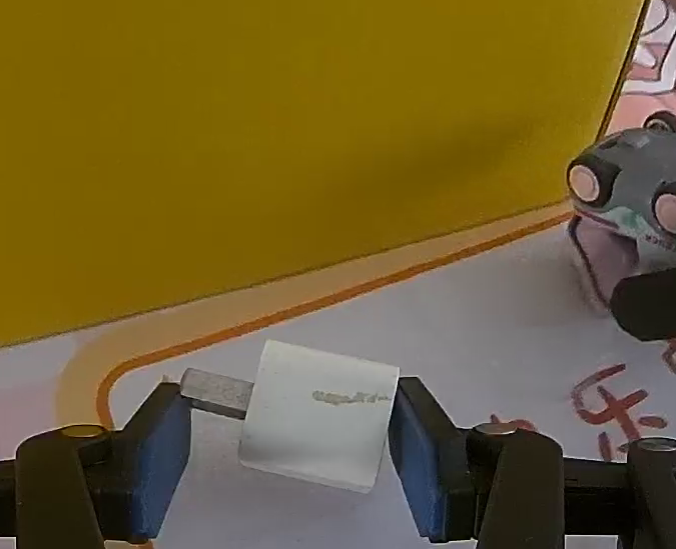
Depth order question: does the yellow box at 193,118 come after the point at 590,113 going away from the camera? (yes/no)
no
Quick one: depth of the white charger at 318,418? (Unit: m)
0.137 m
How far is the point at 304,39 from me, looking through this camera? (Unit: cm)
15.2 cm
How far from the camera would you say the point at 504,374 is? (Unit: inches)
7.9 in
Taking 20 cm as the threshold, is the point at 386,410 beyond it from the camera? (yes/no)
no
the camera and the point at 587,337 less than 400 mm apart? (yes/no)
yes
